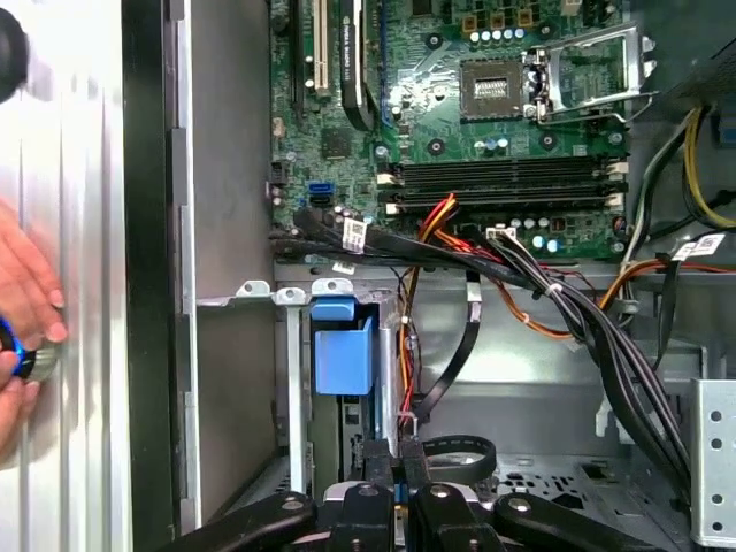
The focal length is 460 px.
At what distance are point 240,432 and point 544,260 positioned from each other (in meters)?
0.227

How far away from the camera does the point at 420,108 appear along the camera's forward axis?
32.0 centimetres

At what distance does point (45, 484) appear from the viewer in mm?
389

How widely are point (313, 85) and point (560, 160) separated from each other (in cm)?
17.7

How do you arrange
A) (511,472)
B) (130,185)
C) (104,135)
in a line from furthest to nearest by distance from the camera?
(104,135) → (511,472) → (130,185)

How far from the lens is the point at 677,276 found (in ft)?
0.751

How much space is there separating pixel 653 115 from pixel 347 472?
29.2 centimetres

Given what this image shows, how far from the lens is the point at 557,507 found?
0.345 ft

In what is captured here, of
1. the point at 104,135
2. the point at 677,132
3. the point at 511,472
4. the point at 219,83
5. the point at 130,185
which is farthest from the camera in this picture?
the point at 104,135

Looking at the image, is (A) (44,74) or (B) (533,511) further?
(A) (44,74)

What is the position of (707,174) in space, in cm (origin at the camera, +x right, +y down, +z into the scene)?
(22.8, -7.1, 30.1)

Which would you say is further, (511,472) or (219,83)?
(511,472)

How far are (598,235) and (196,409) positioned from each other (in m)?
0.267

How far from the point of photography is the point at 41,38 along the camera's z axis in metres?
0.385

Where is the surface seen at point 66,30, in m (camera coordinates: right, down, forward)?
(-0.253, -0.212, 0.382)

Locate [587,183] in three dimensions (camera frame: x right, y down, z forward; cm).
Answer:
(14.6, -6.4, 30.0)

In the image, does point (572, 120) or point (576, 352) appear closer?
point (572, 120)

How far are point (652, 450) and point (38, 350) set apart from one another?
42.7 cm

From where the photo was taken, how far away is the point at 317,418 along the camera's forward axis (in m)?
0.194

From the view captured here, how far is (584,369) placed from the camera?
322mm

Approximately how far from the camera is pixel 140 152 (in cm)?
18.1

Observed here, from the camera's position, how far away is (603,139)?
0.301 m

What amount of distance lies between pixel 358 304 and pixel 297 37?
9.14 inches
